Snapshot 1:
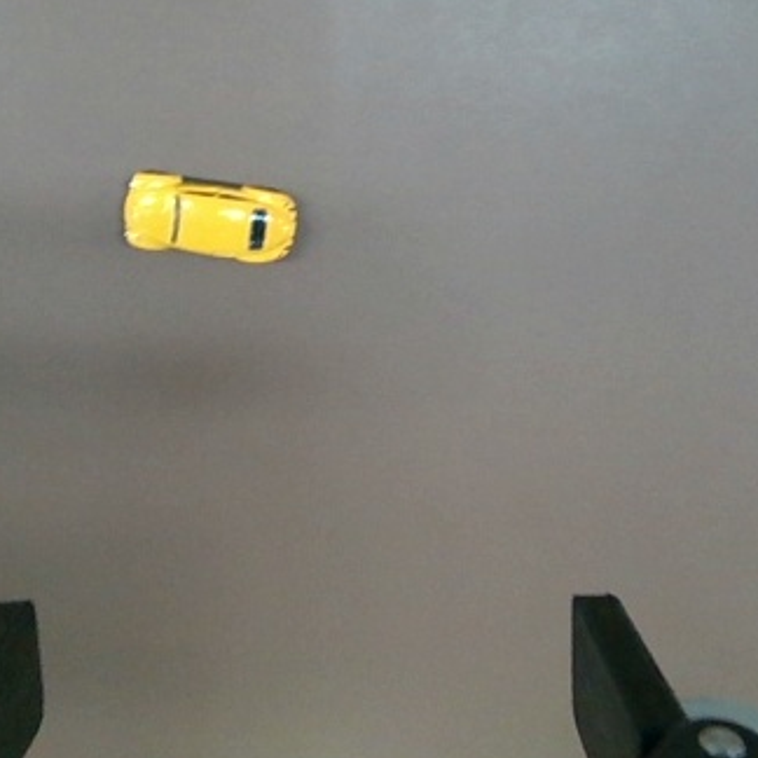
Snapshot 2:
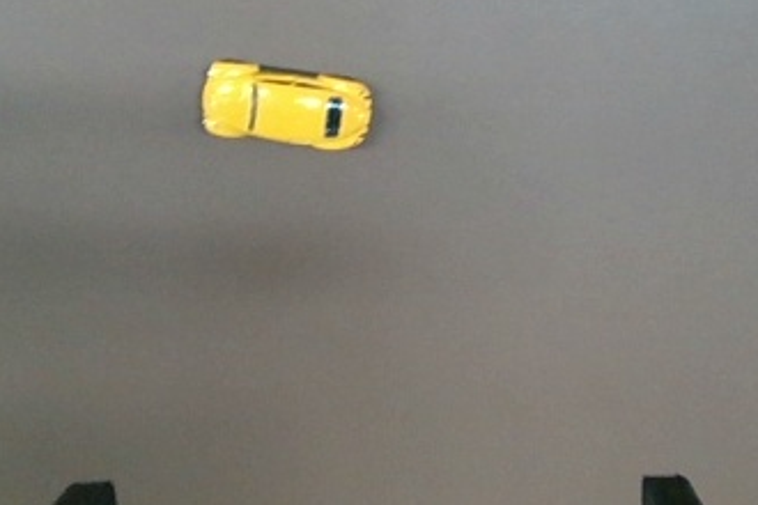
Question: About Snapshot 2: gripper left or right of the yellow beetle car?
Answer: right

